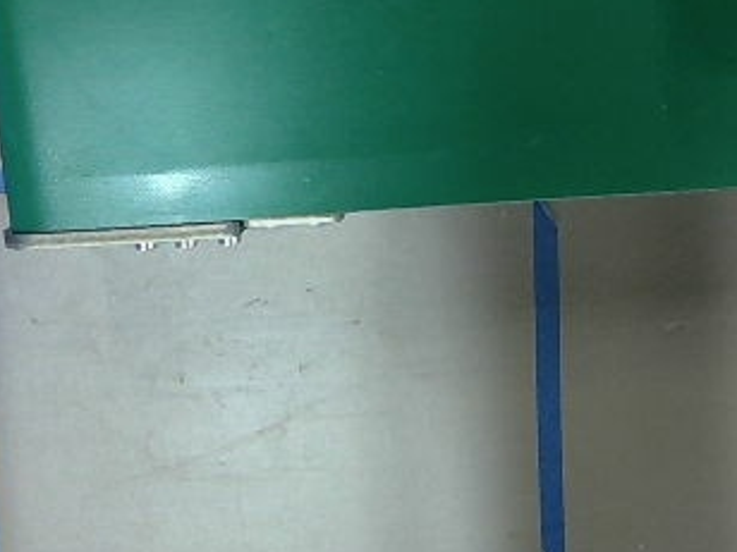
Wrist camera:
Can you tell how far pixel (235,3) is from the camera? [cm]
35.9
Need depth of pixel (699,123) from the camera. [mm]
358
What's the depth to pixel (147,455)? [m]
0.474
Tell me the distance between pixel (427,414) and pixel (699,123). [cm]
17.2
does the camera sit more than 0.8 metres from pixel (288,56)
no
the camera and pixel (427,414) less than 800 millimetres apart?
yes
